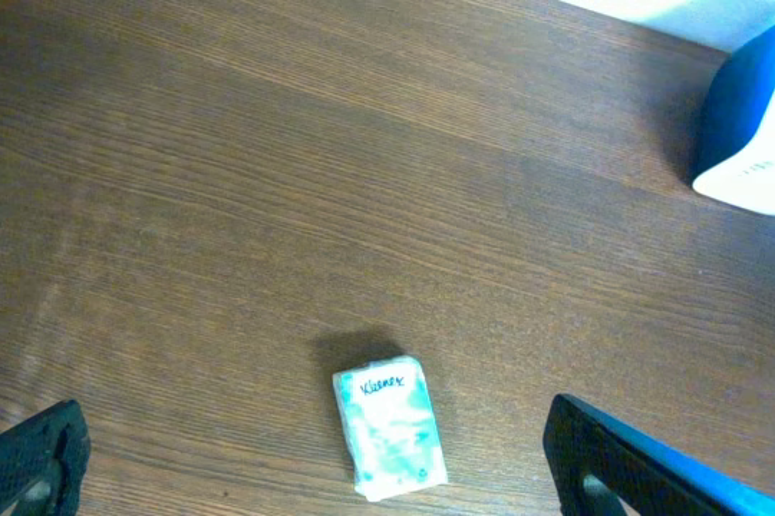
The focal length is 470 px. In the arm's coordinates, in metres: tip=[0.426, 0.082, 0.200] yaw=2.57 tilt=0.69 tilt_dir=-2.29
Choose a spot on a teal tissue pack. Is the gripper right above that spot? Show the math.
Teal tissue pack: at (381, 389)
Spot straight below the gripper: (281, 383)
Error right in the image ≈ 0.059 m
Error up in the image ≈ -0.003 m
Image right, in the arm's axes = (cos(yaw), sin(yaw)) = (cos(2.57), sin(2.57)) = (-0.841, 0.541)
Image up, in the arm's axes = (-sin(yaw), cos(yaw)) = (-0.541, -0.841)
Move = error right × image right + error up × image up = 0.059 × (-0.841, 0.541) + (-0.003) × (-0.541, -0.841) = (-0.048, 0.034) m
Goal = tip + move = (0.426, 0.082) + (-0.048, 0.034) = (0.378, 0.116) m
Distance to move = √((-0.048)² + 0.034²) = 0.059 m
Lined up (within 0.02 m)? 0.059 ≥ 0.02, so no
